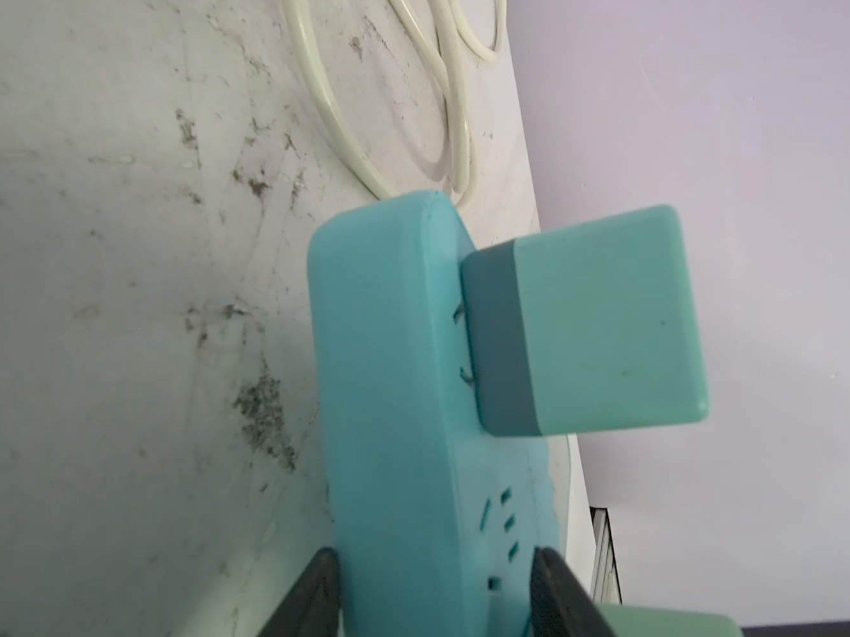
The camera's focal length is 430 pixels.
Side to side, the width of the teal plug is about 0.044 metres.
In this image, the depth of the teal plug is roughly 0.084 metres.
